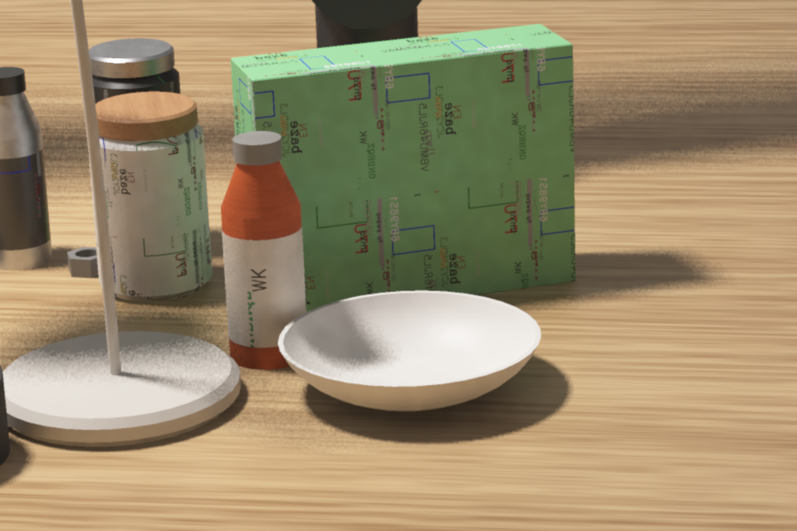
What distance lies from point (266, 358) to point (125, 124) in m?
0.197

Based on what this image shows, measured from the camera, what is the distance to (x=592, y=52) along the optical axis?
88.19 inches

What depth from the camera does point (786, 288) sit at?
164.3 centimetres

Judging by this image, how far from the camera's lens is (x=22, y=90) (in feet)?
5.596

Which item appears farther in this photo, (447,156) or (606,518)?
(447,156)

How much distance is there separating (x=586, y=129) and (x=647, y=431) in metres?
0.618

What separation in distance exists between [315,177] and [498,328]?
160 millimetres

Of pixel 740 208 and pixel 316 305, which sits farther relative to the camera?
pixel 740 208

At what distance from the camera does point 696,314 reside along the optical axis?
5.258 ft

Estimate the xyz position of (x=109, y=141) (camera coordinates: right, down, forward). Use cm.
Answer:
(-19.1, -8.2, 163.0)

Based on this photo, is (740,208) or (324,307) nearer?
(324,307)

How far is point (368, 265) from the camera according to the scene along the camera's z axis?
162.1 cm

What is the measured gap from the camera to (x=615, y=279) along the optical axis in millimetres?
1672

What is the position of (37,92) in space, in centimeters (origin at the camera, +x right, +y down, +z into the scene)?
(-31.9, -15.3, 217.8)

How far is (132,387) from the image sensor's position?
4.829ft

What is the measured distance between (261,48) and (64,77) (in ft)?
0.630

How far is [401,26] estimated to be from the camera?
1841mm
